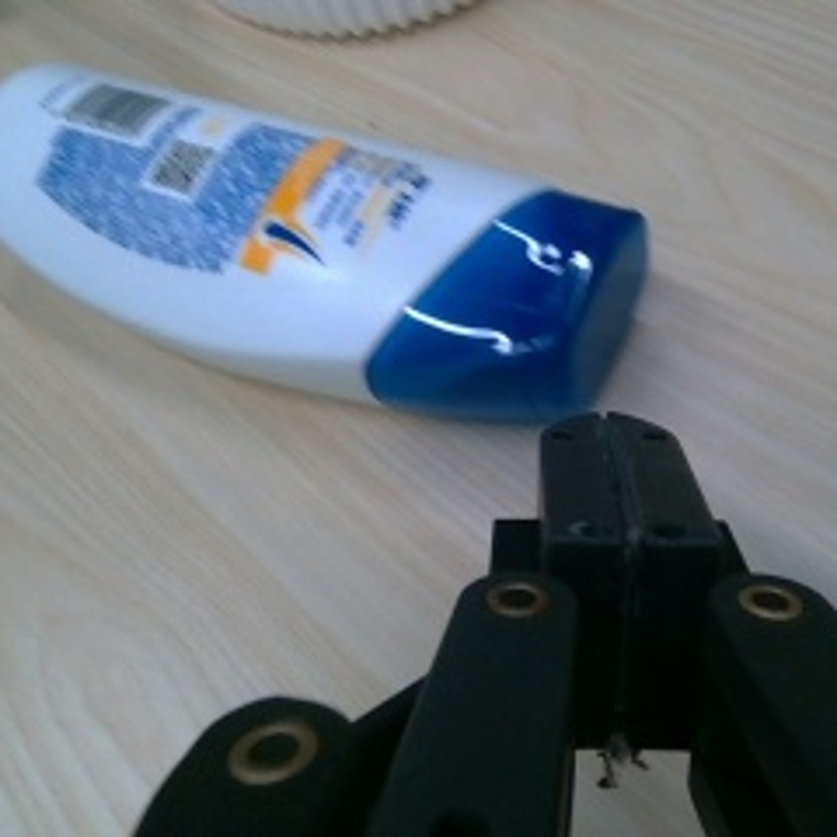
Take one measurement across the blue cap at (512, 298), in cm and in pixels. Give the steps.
True size ≈ 4.5 cm
Endpoints: (476, 416), (546, 193)
Size in the image = √((546 − 476)² + (416 − 193)²) = 234 px
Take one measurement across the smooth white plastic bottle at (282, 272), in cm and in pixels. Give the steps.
True size ≈ 5.4 cm
Endpoints: (258, 373), (317, 129)
Size in the image = √((317 − 258)² + (373 − 129)²) = 251 px
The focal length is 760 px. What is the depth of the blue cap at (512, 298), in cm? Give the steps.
Distance = focal length × true size ÷ size in the image = 760 × 4.5 ÷ 234 = 14.6 cm
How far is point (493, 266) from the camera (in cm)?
13.8
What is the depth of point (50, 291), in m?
0.202
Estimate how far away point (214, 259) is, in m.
0.155
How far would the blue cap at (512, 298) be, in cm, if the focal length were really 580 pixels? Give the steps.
Distance = focal length × true size ÷ size in the image = 580 × 4.5 ÷ 234 = 11.2 cm
